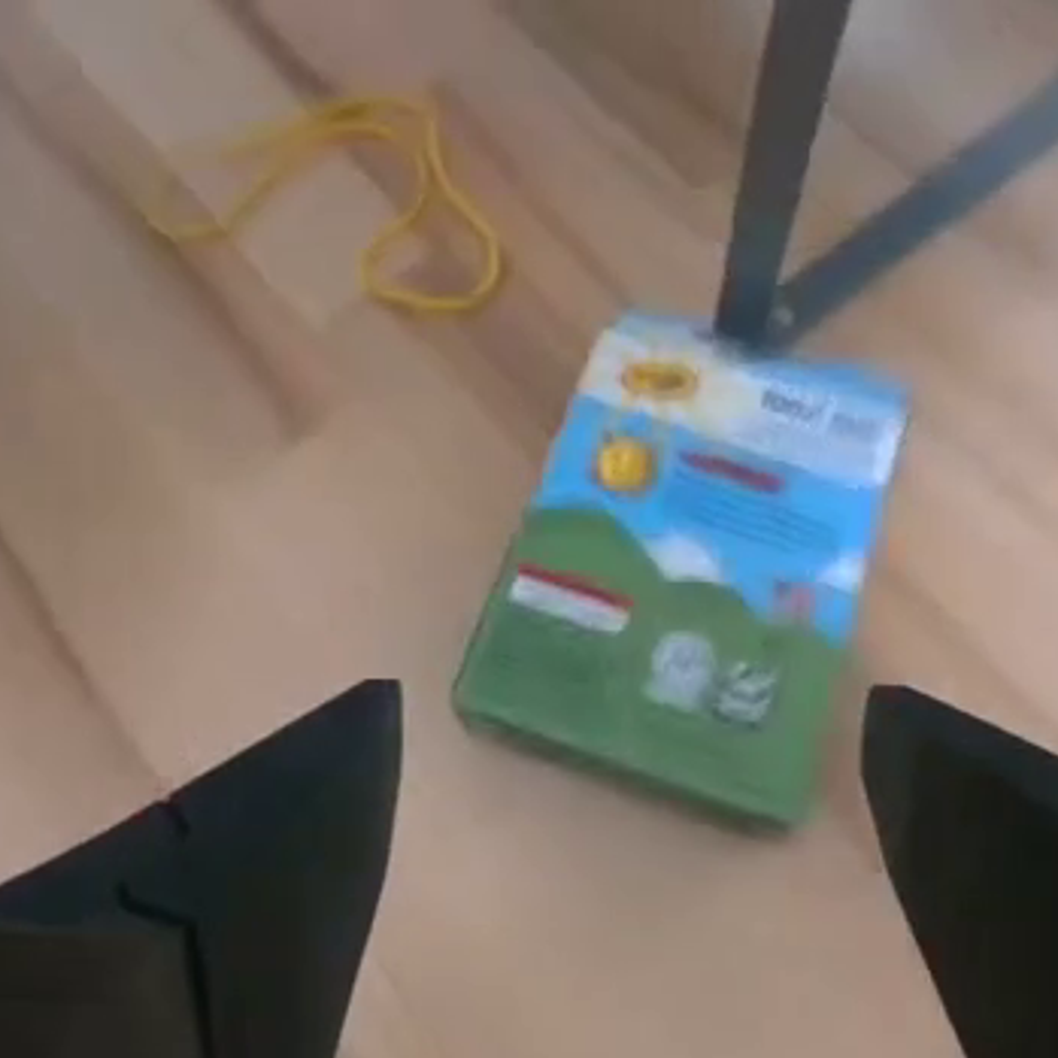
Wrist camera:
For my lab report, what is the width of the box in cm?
7.1 centimetres.
